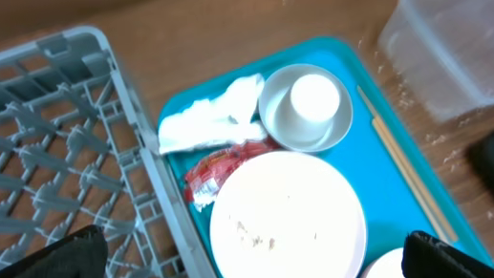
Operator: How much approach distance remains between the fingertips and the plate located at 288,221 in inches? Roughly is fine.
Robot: about 9 inches
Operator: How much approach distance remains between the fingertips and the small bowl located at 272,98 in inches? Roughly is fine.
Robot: about 12 inches
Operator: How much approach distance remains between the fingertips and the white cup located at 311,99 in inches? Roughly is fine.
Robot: about 10 inches
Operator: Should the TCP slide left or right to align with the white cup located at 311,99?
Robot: right
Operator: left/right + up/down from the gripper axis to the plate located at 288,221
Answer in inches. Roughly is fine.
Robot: 2 inches right, then 8 inches down
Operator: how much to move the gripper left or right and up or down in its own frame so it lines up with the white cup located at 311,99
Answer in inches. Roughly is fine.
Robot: 2 inches right, then 2 inches down
